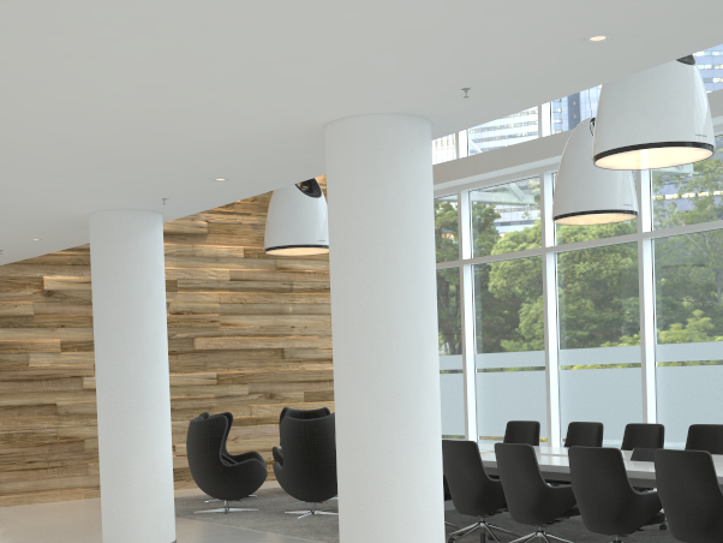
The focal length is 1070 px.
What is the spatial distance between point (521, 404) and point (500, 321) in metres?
1.26

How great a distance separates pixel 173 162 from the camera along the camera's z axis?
7.61 metres

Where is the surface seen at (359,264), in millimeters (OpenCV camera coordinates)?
(-11, -35, 6379)

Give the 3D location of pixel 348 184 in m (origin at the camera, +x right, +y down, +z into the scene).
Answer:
(-0.08, -0.51, 6.45)

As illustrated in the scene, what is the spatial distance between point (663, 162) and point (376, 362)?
326 cm

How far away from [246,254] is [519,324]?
415cm

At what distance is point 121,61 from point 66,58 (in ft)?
0.84

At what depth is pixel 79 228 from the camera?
34.8 ft

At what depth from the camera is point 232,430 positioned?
1553 centimetres

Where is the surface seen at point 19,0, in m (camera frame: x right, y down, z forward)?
(-1.35, -1.06, 4.36)

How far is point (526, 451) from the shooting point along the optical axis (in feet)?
27.2

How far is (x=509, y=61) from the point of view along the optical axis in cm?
549

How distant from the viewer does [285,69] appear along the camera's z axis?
5.45 meters

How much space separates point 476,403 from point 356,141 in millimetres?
9917

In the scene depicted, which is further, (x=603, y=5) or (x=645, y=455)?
(x=645, y=455)

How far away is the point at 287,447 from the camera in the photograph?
11.5 metres

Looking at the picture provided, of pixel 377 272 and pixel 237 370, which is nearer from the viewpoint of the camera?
pixel 377 272

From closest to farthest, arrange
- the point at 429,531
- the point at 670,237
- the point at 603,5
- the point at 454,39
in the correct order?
the point at 603,5, the point at 454,39, the point at 429,531, the point at 670,237

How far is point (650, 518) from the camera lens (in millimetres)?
7765

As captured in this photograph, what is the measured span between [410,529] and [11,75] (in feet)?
10.9

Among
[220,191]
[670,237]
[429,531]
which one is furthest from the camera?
[670,237]

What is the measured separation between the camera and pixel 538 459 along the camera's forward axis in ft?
31.2

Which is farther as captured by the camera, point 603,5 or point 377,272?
point 377,272
